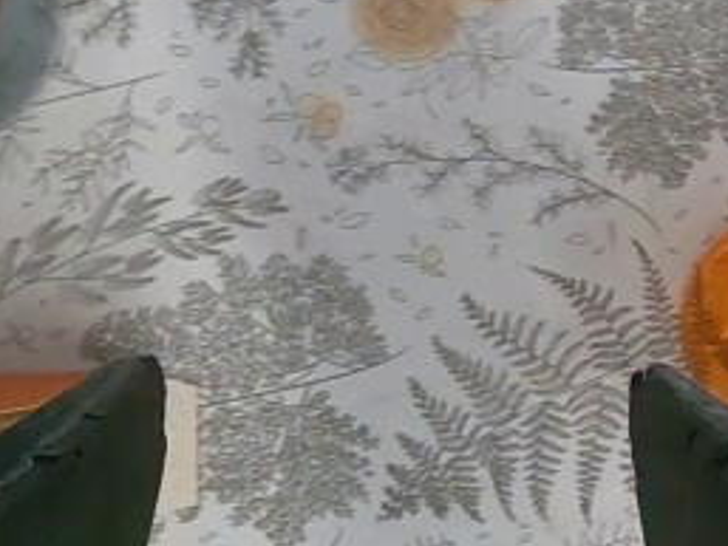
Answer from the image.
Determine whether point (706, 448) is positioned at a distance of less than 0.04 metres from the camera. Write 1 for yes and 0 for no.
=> 0
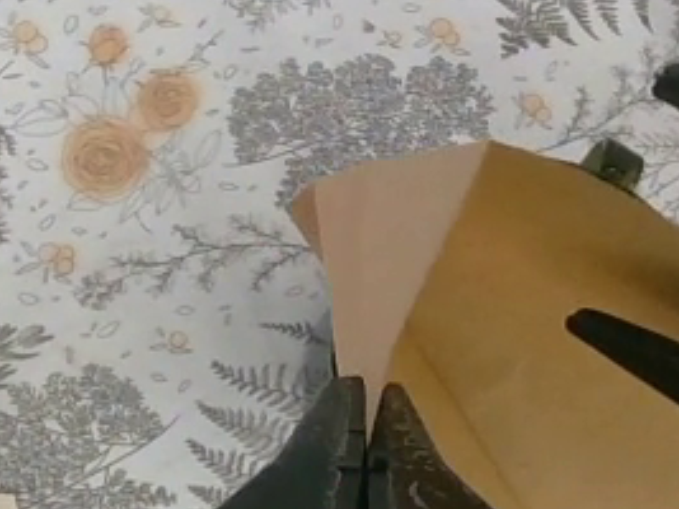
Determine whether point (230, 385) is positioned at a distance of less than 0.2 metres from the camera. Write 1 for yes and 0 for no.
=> 0
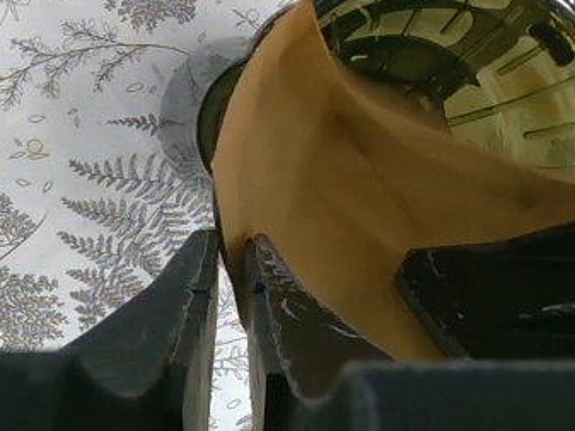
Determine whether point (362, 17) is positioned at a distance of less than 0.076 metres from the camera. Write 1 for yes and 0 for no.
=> 0
